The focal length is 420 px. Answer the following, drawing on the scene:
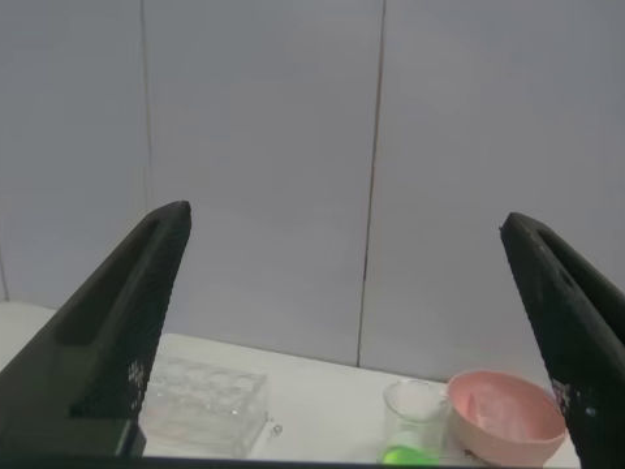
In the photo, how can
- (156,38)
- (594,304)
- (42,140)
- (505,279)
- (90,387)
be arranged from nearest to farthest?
(90,387)
(594,304)
(505,279)
(156,38)
(42,140)

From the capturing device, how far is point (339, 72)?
630mm

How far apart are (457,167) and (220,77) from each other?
1.298 feet

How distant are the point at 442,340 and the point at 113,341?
67.9cm

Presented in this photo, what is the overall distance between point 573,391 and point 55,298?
101.4cm

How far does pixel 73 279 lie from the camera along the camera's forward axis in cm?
86.9

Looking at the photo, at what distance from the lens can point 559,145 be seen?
57.7 centimetres

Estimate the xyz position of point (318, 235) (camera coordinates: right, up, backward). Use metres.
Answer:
(0.010, -0.001, -0.702)

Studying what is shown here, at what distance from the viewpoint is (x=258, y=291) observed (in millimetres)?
760

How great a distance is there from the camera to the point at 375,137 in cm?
64.0

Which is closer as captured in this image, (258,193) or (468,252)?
(468,252)

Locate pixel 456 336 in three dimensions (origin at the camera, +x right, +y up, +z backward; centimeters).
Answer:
(23.2, -16.5, -68.1)

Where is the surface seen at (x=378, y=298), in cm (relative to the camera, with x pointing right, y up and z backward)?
(10.9, -10.7, -70.1)

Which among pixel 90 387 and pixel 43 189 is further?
pixel 43 189

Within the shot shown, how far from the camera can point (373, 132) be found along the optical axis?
2.095 ft

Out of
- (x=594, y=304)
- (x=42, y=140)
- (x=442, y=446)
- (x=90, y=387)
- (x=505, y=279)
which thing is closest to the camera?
(x=90, y=387)

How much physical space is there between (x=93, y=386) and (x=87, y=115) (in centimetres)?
82.4

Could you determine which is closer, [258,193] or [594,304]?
[594,304]

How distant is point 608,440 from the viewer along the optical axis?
7.8 centimetres

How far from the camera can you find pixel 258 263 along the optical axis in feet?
2.447

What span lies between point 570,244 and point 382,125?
32.1cm

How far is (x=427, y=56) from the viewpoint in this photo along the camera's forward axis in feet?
1.946

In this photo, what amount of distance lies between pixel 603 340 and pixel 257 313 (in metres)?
0.719
